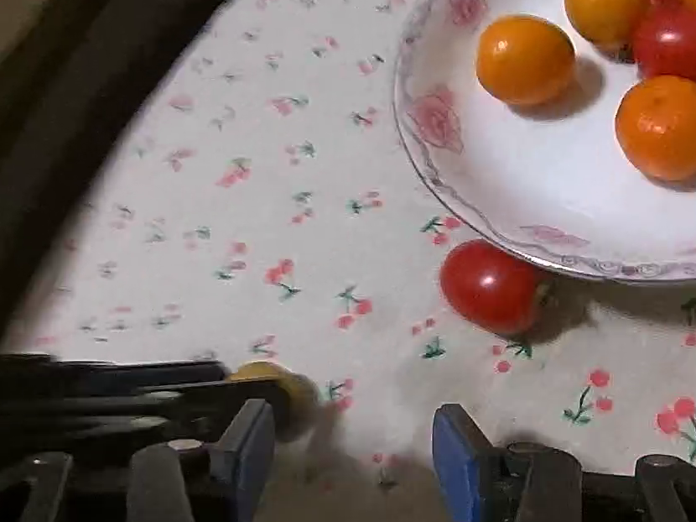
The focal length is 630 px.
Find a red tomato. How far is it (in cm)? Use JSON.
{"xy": [487, 284], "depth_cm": 17.7}
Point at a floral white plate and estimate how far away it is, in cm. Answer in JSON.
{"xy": [543, 183], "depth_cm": 20.2}
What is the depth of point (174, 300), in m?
0.277
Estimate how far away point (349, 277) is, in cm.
23.5
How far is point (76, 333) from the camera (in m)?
0.305
